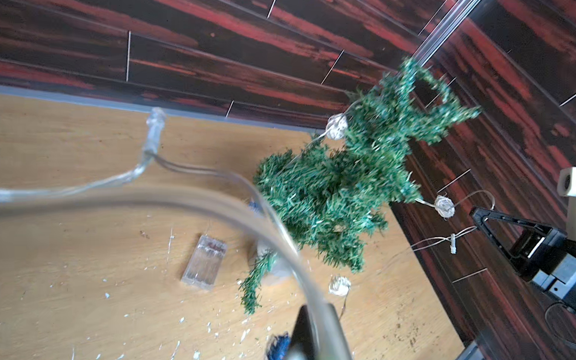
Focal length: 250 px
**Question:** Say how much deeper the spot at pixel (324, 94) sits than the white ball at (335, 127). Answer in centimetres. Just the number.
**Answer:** 46.3

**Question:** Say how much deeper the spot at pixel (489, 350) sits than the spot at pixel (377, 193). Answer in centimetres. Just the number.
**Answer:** 32.9

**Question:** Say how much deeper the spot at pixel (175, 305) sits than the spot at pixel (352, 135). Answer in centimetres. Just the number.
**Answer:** 12.1

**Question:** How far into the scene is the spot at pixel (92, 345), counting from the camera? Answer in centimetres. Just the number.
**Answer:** 36.2

